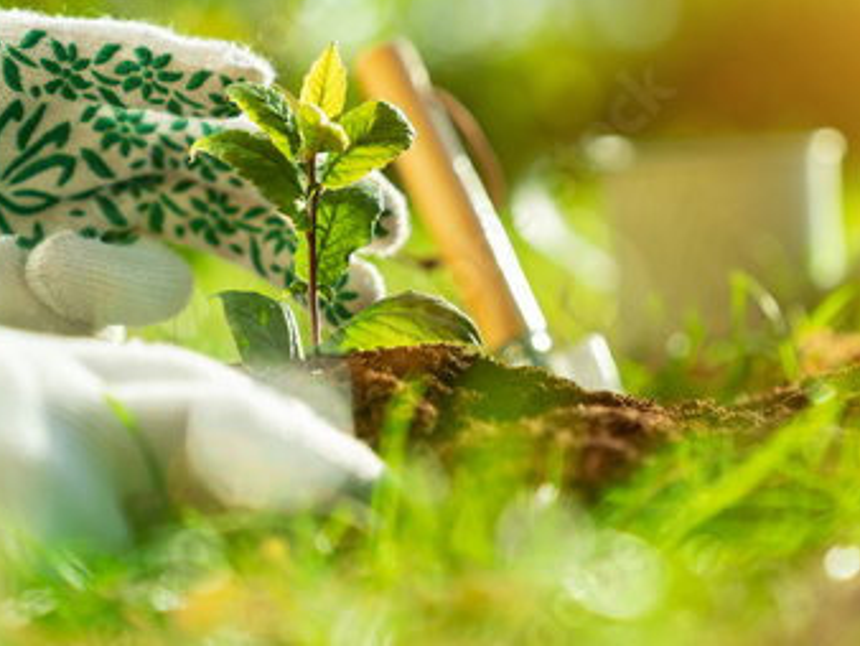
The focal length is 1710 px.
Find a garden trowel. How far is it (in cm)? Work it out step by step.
Pixel: (471, 227)
Endpoints: (370, 49), (586, 387)
Span in the image = √((586 - 370)² + (387 - 49)²) = 401 px
Actual span ≈ 16.9 cm
Distance = focal length × actual span / span in the image = 1710 × 16.9 / 401 = 72.1 cm
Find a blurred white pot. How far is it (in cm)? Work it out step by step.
Pixel: (723, 227)
Endpoints: (622, 273), (840, 174)
Span in the image = √((840 - 622)² + (273 - 174)²) = 239 px
Actual span ≈ 13.2 cm
Distance = focal length × actual span / span in the image = 1710 × 13.2 / 239 = 94.4 cm
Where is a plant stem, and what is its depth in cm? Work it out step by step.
Pixel: (314, 250)
Endpoints: (314, 153), (314, 352)
Span in the image = 352 - 153 = 199 px
Actual span ≈ 6.6 cm
Distance = focal length × actual span / span in the image = 1710 × 6.6 / 199 = 56.7 cm
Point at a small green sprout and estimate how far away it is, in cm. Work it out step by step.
Pixel: (324, 212)
Endpoints: (304, 80), (354, 347)
Span in the image = √((354 - 304)² + (347 - 80)²) = 272 px
Actual span ≈ 9.0 cm
Distance = focal length × actual span / span in the image = 1710 × 9.0 / 272 = 56.6 cm
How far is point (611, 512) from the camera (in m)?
0.481
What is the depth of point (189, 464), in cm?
48.4
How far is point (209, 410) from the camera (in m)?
0.475
